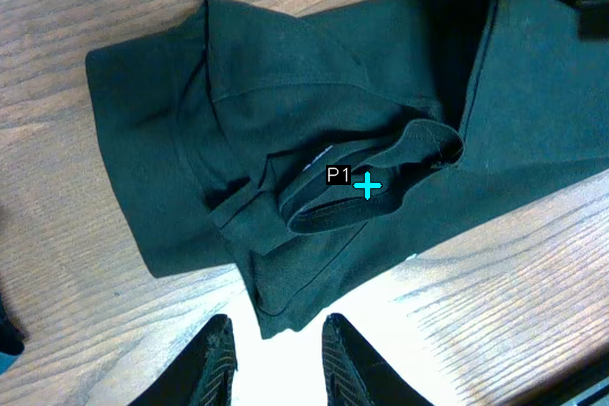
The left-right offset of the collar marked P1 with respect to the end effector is 68 mm right.
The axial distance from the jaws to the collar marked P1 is 190 mm.
